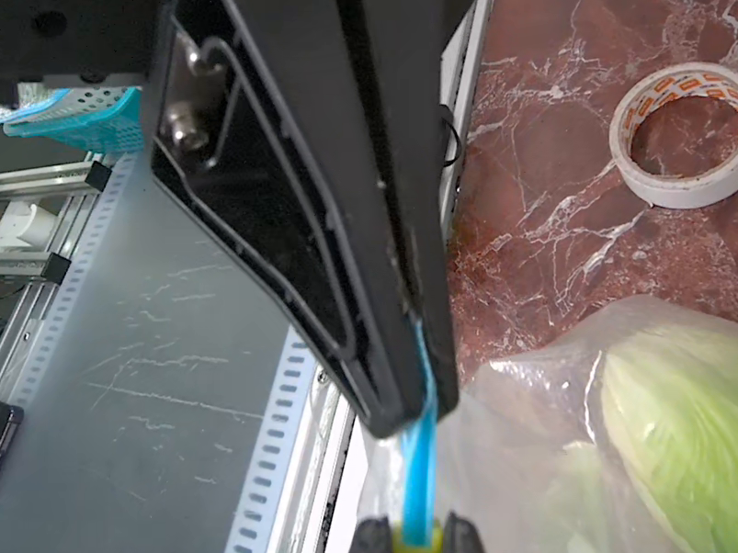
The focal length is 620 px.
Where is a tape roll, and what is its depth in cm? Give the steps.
Location: (697, 80)
Endpoints: (687, 63), (687, 208)
Size in the image = 208 - 63 = 145 px
Actual size ~ 9.6 cm
Depth = focal length * actual size / size in the image = 620 * 9.6 / 145 = 41.0 cm
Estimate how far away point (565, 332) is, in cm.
40.4
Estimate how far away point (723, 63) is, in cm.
43.4
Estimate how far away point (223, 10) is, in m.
0.102
